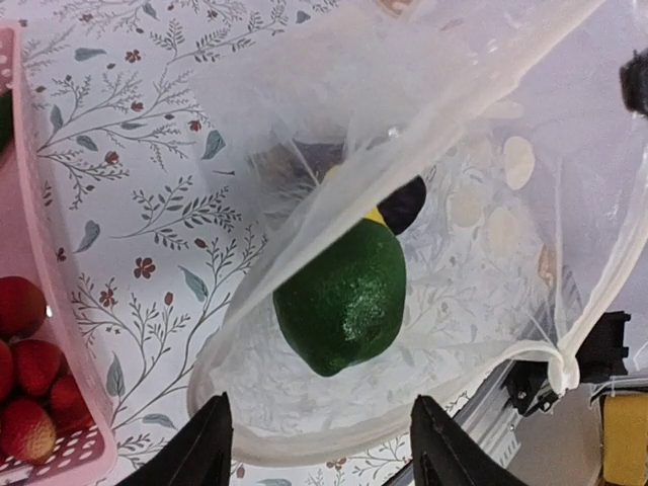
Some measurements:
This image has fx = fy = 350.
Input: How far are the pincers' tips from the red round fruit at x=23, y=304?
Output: 200 millimeters
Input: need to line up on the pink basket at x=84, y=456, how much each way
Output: 123 millimeters left / 68 millimeters down
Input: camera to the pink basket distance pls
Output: 125 millimeters
